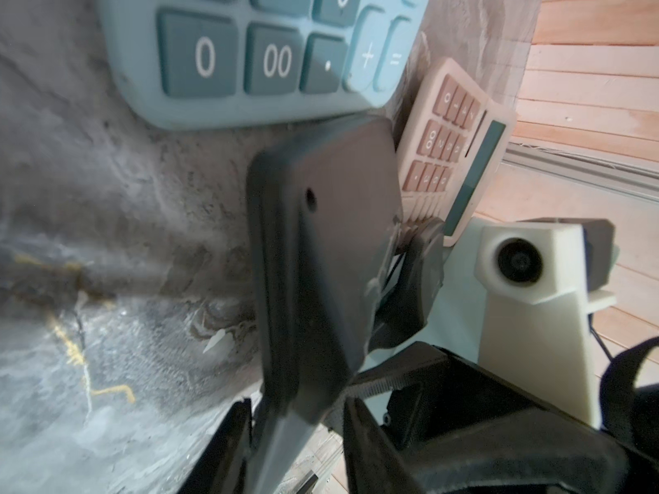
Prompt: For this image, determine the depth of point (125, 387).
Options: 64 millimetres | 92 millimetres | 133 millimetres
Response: 92 millimetres

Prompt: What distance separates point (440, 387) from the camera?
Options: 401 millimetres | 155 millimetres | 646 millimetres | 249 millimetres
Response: 155 millimetres

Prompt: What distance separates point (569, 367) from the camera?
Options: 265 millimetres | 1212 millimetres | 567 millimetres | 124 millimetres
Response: 124 millimetres

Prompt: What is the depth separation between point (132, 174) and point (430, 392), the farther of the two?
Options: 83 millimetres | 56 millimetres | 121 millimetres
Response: 83 millimetres

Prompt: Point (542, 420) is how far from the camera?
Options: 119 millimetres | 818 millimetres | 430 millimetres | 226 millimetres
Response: 119 millimetres

